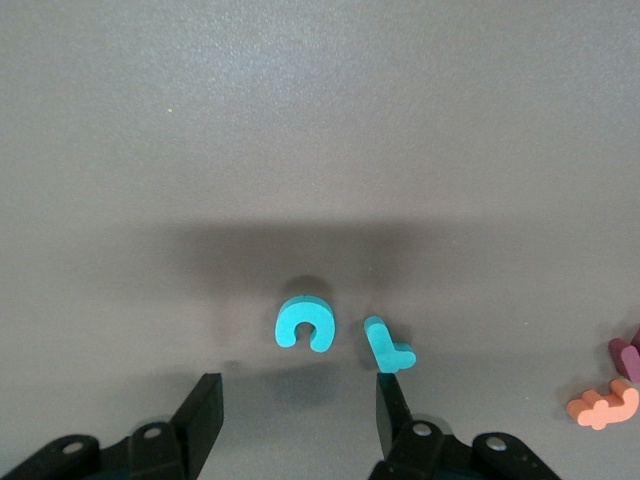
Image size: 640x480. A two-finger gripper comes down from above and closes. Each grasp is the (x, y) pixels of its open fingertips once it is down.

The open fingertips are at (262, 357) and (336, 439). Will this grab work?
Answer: No

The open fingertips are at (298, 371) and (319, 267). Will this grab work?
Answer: Yes

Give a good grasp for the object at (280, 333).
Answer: [[241, 337], [366, 307]]

